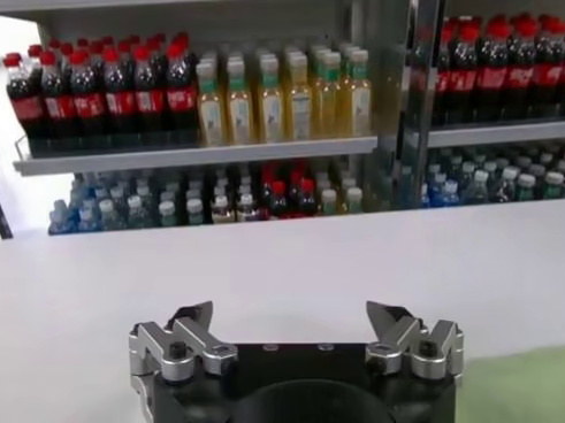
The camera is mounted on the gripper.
- the spot at x=428, y=199 depth (from camera): 1051 mm.
- the spot at x=337, y=83 depth from viewpoint: 914 mm.
- straight-line distance the spot at x=106, y=276 to the spot at x=337, y=83: 734 mm.
- depth of the spot at x=397, y=190: 917 mm.
